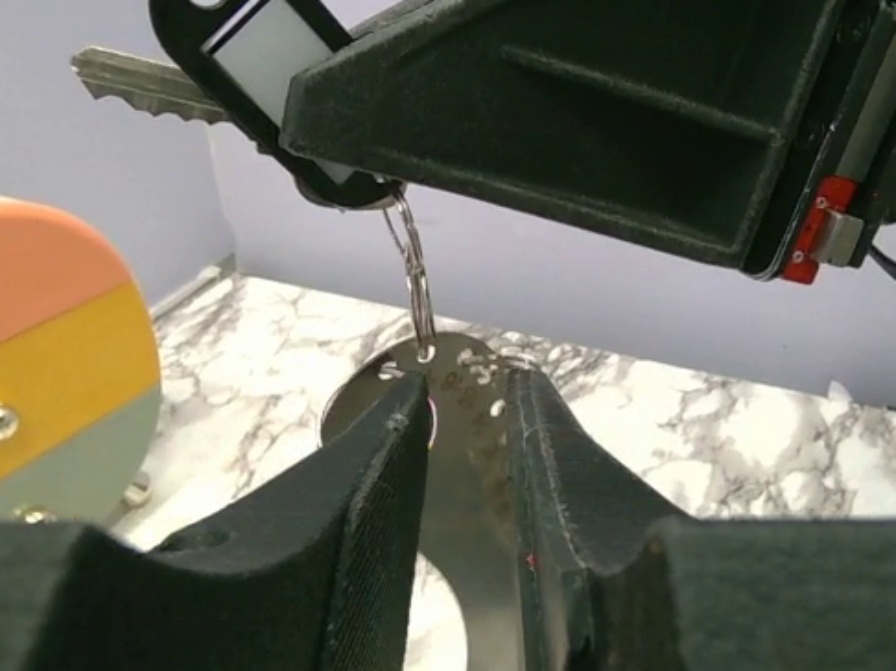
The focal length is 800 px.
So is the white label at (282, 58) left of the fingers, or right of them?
Left, that's it.
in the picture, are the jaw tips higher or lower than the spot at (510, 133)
The jaw tips are lower in the picture.
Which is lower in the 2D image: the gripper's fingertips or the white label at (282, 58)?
The gripper's fingertips are lower in the 2D image.
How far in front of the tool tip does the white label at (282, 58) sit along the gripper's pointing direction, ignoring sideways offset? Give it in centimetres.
That'd be 3.0 centimetres.
